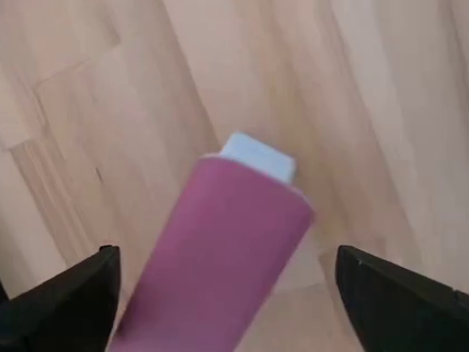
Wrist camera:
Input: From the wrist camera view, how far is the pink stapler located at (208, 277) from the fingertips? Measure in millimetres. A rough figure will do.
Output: 35
